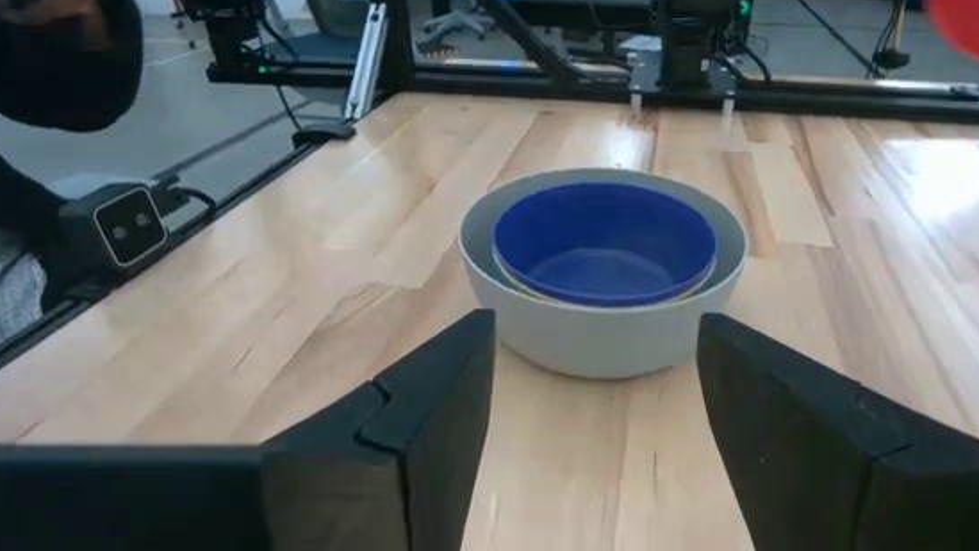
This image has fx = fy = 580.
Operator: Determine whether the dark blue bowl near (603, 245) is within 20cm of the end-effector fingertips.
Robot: No.
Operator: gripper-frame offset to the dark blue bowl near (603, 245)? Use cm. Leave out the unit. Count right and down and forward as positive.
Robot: (2, 9, 26)
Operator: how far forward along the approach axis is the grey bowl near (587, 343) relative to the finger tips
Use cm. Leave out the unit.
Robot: 14
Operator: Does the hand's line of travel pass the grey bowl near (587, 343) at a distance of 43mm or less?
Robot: No.
